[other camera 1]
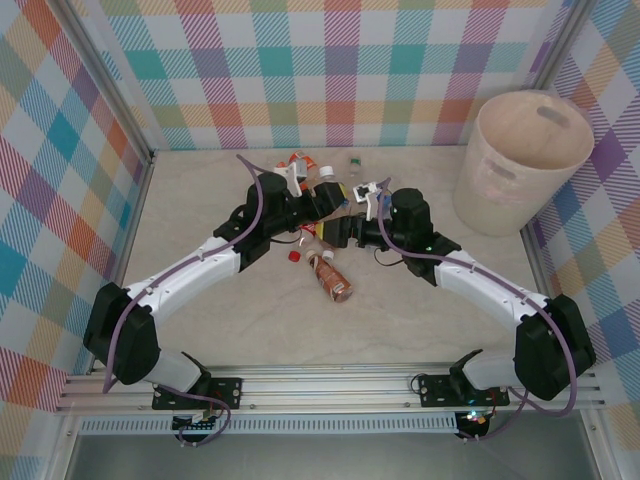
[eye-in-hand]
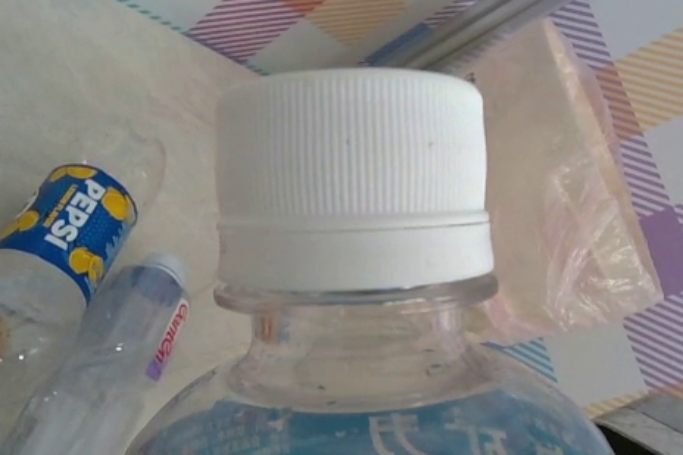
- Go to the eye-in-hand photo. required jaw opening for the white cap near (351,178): 1.5 inches
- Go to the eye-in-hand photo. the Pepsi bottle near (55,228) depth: 12.1 inches
